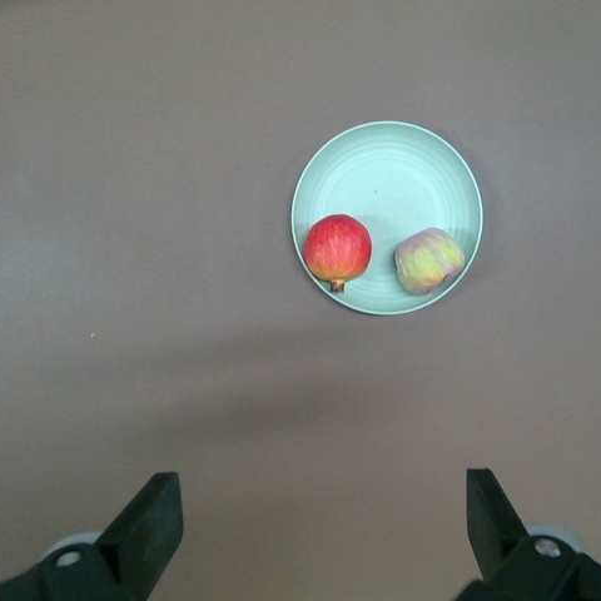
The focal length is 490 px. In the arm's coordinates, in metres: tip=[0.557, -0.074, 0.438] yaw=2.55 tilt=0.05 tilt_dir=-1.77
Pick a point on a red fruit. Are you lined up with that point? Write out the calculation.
Red fruit: pixel (337, 251)
Where the gripper would land: (350, 324)
Gap right in the picture ≈ -0.011 m
Gap up in the picture ≈ 0.089 m
Picture right, in the arm's axes = (cos(yaw), sin(yaw)) = (cos(2.55), sin(2.55)) = (-0.830, 0.558)
Picture up, in the arm's axes = (-sin(yaw), cos(yaw)) = (-0.558, -0.830)
Move = gap right × picture right + gap up × picture up = -0.011 × (-0.830, 0.558) + 0.089 × (-0.558, -0.830) = (-0.041, -0.080) m
New position = tip + move = (0.557, -0.074) + (-0.041, -0.080) = (0.516, -0.154) m
Length of the move = √((-0.041)² + (-0.080)²) = 0.090 m
Lined up (within 0.02 m)? 0.090 ≥ 0.02, so no
